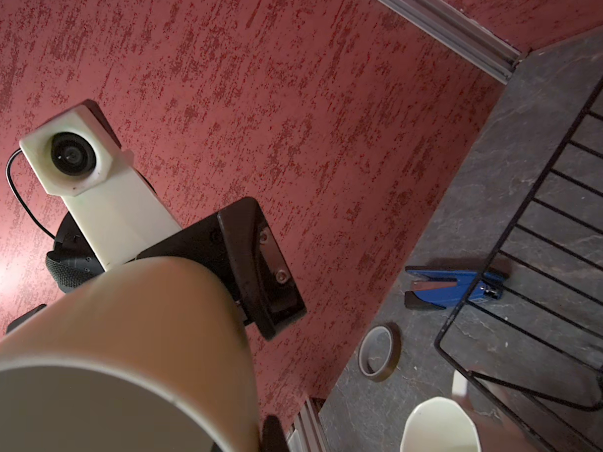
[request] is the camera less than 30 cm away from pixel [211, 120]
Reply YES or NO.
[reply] NO
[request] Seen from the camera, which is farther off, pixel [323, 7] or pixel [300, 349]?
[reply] I'd go with pixel [300, 349].
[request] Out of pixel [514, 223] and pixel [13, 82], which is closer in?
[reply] Closer: pixel [514, 223]
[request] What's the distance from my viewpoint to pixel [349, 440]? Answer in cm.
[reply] Its depth is about 57.0 cm.
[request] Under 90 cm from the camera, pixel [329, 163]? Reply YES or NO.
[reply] YES
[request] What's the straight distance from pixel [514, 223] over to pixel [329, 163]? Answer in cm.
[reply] Somewhere around 38.2 cm.
